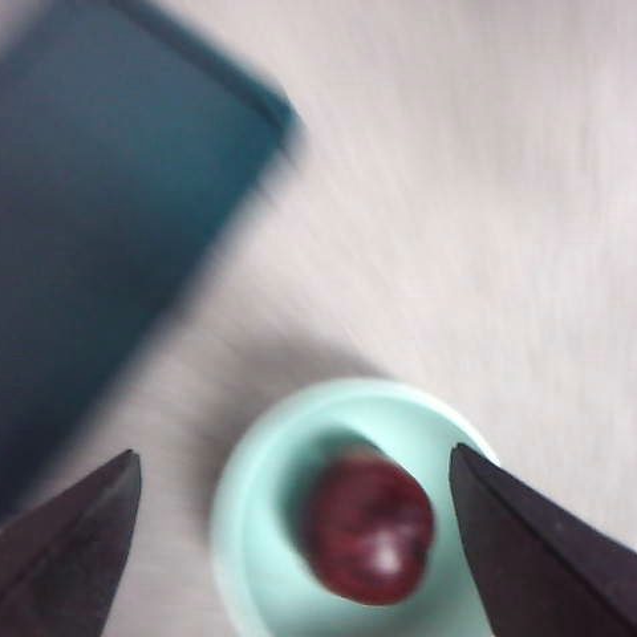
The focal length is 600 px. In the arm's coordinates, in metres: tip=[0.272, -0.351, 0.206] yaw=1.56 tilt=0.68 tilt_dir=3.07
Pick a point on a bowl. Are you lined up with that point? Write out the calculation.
Bowl: pixel (263, 504)
Going straight down, the gripper lands at: (282, 496)
Error right in the image ≈ -0.009 m
Error up in the image ≈ -0.004 m
Image right, in the arm's axes = (cos(yaw), sin(yaw)) = (cos(1.56), sin(1.56)) = (0.011, 1.000)
Image up, in the arm's axes = (-sin(yaw), cos(yaw)) = (-1.000, 0.011)
Move = error right · image right + error up · image up = -0.009 · (0.011, 1.000) + (-0.004) · (-1.000, 0.011) = (0.004, -0.009) m
Target = tip + move = (0.272, -0.351) + (0.004, -0.009) = (0.276, -0.360) m
Distance to move = √(0.004² + (-0.009)²) = 0.010 m
Lined up (within 0.02 m)? 0.010 < 0.02, so yes
